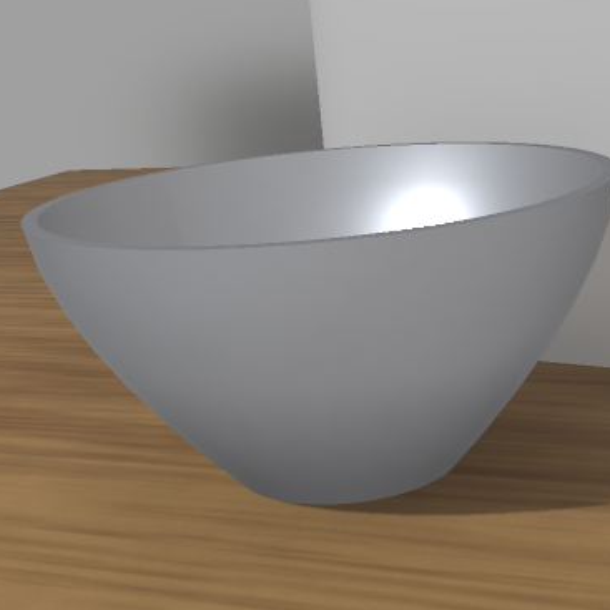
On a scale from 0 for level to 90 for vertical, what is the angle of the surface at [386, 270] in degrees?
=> 79
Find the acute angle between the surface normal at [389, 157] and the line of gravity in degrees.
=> 79
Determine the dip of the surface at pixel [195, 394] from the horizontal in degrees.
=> 57
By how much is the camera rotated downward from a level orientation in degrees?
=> 14
